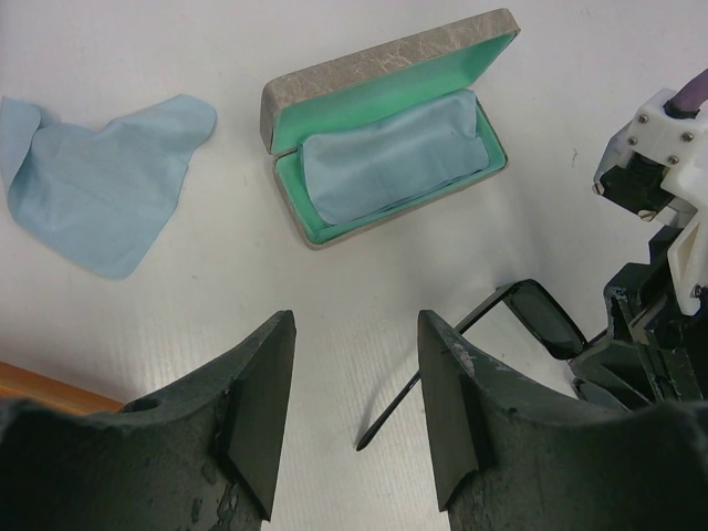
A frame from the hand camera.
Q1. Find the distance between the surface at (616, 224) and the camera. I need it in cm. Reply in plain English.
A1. The depth is 34.5 centimeters.

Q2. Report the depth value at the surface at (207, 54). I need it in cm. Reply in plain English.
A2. 29.3 centimeters.

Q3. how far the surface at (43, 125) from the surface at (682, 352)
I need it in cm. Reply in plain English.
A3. 36.2 centimeters

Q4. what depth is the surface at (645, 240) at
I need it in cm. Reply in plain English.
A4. Maybe 34.9 centimeters.

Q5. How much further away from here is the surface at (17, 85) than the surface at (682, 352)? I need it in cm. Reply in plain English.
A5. 8.0 centimeters.

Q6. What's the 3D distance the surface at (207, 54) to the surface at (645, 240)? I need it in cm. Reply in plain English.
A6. I'd say 36.4 centimeters.

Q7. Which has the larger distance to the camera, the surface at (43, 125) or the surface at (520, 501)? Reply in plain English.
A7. The surface at (43, 125), I'd say.

